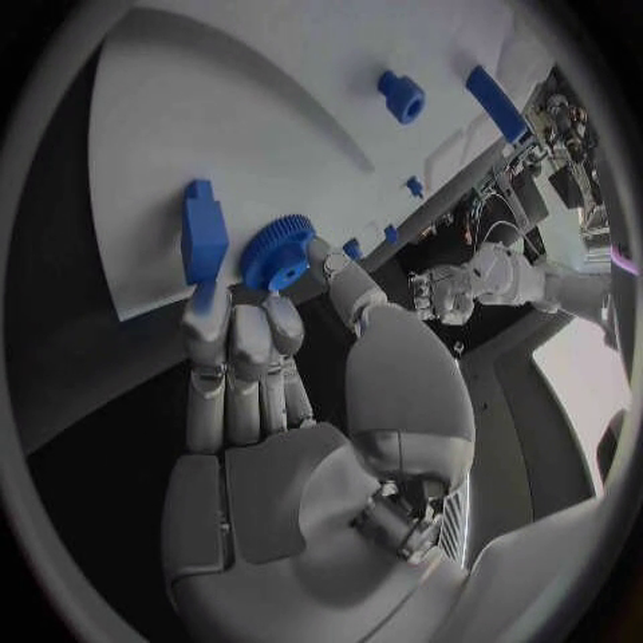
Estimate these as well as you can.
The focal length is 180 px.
The photo places the spot at pixel 268,261 at a depth of 4.2 in.
The photo places the spot at pixel 236,255 at a depth of 4.0 in.
The photo places the spot at pixel 170,232 at a depth of 2.2 in.
The photo places the spot at pixel 174,276 at a depth of 3.0 in.
The photo places the spot at pixel 260,162 at a depth of 2.4 in.
The photo places the spot at pixel 236,127 at a depth of 1.7 in.
